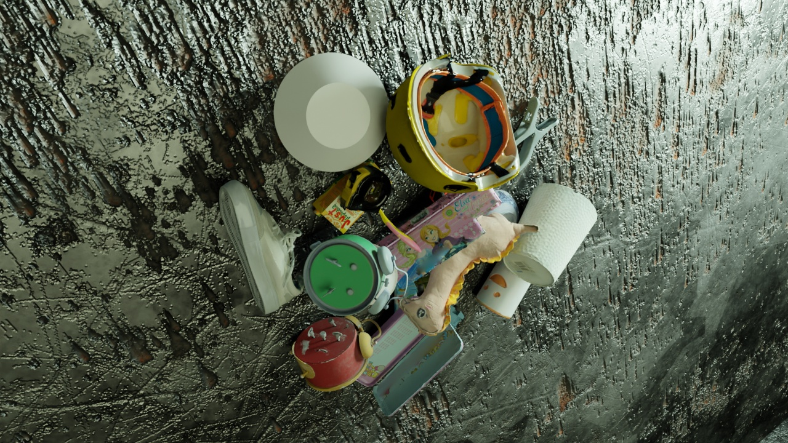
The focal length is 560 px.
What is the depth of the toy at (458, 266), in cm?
100.7
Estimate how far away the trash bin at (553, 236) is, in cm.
108.5
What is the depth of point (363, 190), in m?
0.85
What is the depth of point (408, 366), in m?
1.03
